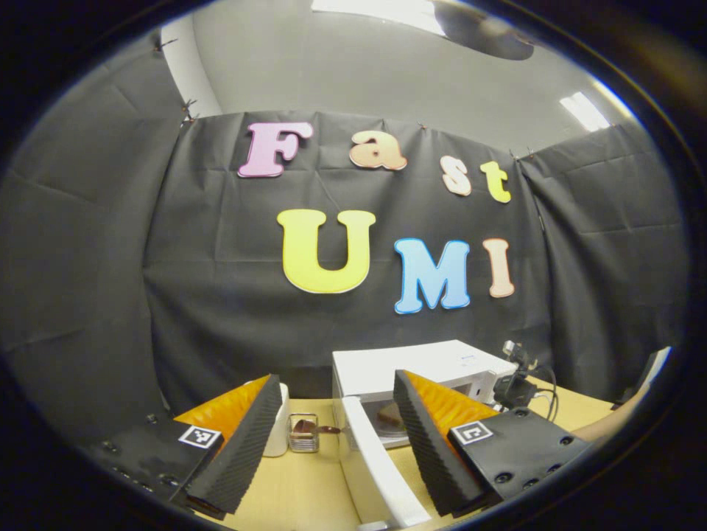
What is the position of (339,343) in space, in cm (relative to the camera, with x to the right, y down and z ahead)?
(-4.7, 30.9, 78.3)

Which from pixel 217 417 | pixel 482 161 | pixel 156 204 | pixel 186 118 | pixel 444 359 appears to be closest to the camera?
pixel 217 417

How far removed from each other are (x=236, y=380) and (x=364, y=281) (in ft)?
2.05

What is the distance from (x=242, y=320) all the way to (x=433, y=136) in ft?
4.34

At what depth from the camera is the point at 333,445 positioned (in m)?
0.47

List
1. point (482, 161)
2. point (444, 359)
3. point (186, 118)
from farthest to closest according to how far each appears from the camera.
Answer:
point (482, 161)
point (186, 118)
point (444, 359)

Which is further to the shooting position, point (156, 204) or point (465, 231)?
point (465, 231)

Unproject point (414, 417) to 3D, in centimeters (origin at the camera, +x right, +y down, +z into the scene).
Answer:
(3.4, 8.8, 9.5)

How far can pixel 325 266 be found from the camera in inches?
31.95

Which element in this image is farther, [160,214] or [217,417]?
[160,214]

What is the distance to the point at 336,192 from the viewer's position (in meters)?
0.87

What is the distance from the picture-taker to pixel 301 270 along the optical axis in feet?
2.56

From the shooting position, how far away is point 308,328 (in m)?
0.76

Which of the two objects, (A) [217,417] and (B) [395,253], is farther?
(B) [395,253]

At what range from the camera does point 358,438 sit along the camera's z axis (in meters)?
0.26

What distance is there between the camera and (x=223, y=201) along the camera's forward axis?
74.3cm

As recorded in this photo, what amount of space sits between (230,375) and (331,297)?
493 mm

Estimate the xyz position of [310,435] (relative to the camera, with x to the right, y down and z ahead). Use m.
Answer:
(-0.093, 0.469, 0.424)

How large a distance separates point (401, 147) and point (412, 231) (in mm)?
484

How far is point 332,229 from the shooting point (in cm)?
84.1

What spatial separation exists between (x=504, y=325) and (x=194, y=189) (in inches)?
59.31

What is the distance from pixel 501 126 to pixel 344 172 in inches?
93.32

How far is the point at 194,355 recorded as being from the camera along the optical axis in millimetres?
624
